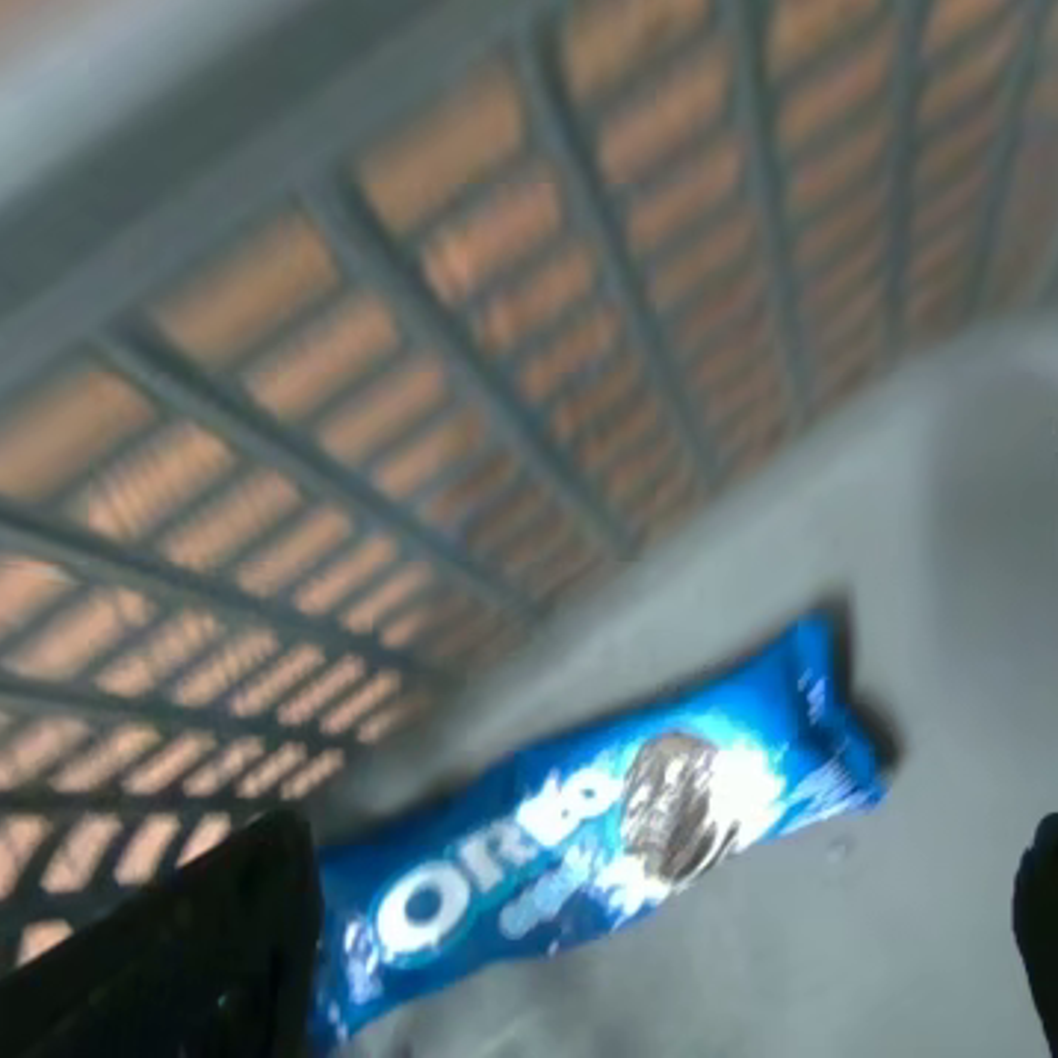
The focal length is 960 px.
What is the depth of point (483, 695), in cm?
32.8
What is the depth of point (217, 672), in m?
0.217
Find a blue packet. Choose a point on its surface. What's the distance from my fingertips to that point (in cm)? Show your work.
Where the fingertips would meet: at (652, 868), depth: about 9.5 cm
Blue packet: at (509, 876), depth: about 29.9 cm
Ahead = object depth - fingertip depth = 29.9 - 9.5 = 20.4 cm
Right of the fingertips: about -4.7 cm
Down from the fingertips: about 7.4 cm
Distance = sqrt(ahead^2 + right^2 + down^2) = sqrt(20.4^2 + (-4.7)^2 + 7.4^2) = 22.2 cm
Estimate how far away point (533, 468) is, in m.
0.230
